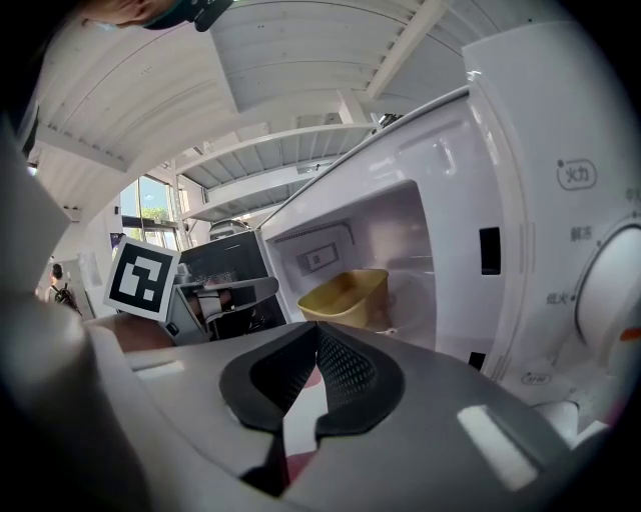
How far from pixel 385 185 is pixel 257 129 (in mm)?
4933

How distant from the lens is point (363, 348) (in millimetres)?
68

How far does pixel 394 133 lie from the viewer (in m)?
0.065

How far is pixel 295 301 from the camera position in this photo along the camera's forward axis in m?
0.319

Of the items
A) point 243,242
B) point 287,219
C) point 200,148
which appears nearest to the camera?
point 287,219

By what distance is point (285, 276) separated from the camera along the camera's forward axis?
1.031 feet

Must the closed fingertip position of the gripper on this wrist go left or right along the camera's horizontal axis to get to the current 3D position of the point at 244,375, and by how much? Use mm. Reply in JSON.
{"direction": "left", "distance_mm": 23}

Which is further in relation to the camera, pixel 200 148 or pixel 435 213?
pixel 200 148

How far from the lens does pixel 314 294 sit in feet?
0.909

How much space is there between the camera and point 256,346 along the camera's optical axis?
0.066 metres

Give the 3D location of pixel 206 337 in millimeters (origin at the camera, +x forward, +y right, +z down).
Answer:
(109, -103, 79)

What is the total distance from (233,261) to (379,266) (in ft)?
1.242

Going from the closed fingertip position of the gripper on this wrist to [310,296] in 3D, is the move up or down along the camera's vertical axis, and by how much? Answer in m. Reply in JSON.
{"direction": "down", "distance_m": 0.029}

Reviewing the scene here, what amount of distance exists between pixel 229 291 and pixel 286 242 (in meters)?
0.186

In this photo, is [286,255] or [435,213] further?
[286,255]

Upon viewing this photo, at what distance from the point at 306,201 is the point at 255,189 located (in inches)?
43.32

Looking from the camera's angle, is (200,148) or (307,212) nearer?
(307,212)

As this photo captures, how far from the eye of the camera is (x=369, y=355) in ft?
0.203

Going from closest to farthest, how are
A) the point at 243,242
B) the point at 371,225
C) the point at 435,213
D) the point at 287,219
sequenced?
1. the point at 435,213
2. the point at 287,219
3. the point at 243,242
4. the point at 371,225

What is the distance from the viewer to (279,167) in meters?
1.632

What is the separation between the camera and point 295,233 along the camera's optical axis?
0.336 metres

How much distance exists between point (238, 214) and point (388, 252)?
1570 mm

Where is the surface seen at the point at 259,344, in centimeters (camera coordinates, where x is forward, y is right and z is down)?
(6.8, -3.0, 4.8)

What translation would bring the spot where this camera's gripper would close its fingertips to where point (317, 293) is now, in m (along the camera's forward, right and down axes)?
(0.176, 0.005, 0.027)

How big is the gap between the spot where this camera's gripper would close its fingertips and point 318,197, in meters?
0.106

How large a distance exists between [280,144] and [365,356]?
1.551 m

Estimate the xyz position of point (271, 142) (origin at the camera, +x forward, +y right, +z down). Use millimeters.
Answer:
(1097, -404, -939)
